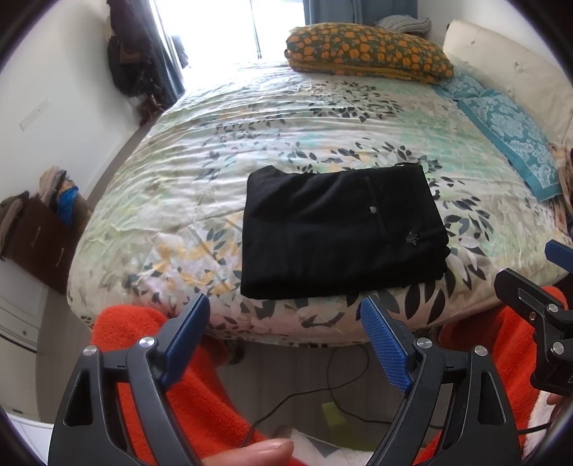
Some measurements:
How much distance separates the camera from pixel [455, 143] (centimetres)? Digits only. 50.7
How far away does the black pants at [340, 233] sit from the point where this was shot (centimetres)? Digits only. 29.6
